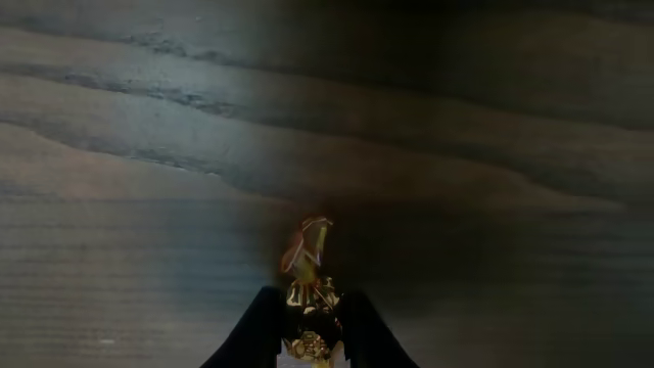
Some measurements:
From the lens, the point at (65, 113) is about 9 cm away.
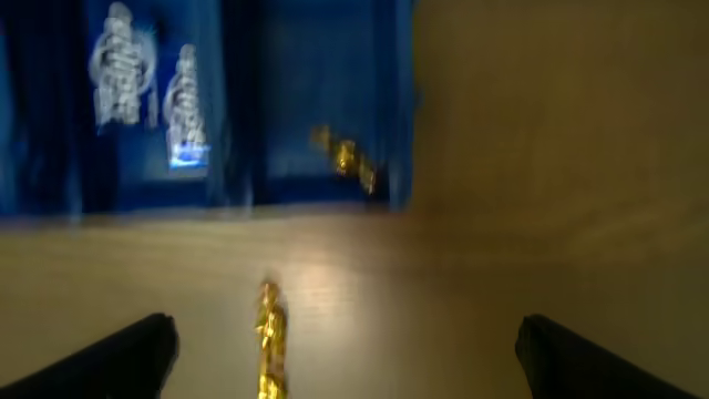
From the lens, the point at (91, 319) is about 26 cm away.
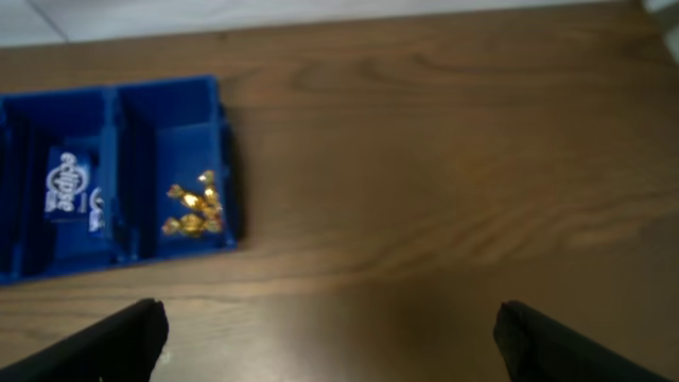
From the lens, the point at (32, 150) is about 34 cm away.
